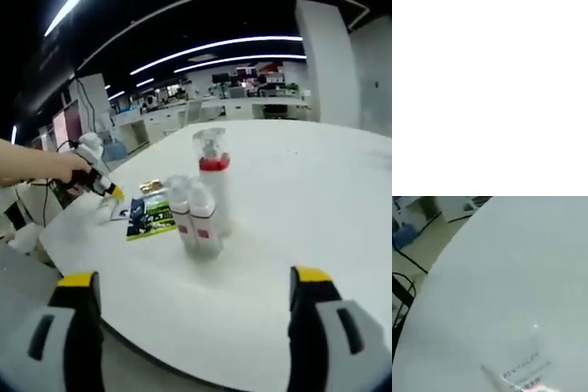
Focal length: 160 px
* **the spot at pixel column 456, row 220 minus the spot at pixel column 574, row 313 depth:** 2.25 metres
* **the spot at pixel column 442, row 266 minus the spot at pixel column 460, row 367 depth:** 0.12 metres
* **the spot at pixel column 492, row 276 minus the spot at pixel column 510, row 374 depth:** 0.08 metres
* **the spot at pixel column 432, row 374 distance from lens:** 0.15 metres
* **the spot at pixel column 510, row 374 → the spot at pixel column 432, row 374 length:** 0.09 metres
* **line length the spot at pixel column 460, row 367 to the spot at pixel column 456, row 220:** 2.62 metres
